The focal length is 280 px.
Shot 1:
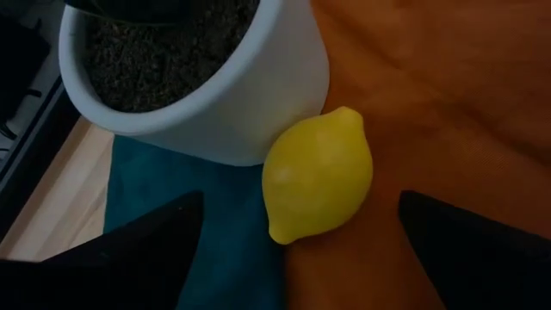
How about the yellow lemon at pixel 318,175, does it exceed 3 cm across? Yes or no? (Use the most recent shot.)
Yes
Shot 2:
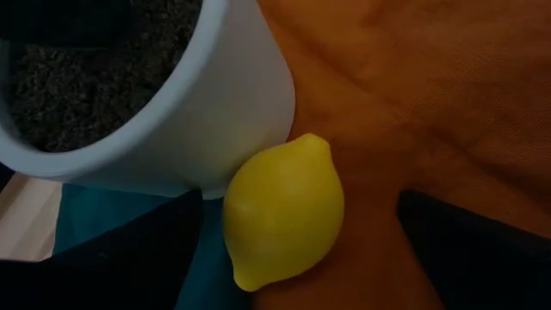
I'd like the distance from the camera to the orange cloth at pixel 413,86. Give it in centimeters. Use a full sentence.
The depth of the orange cloth at pixel 413,86 is 10.8 cm.
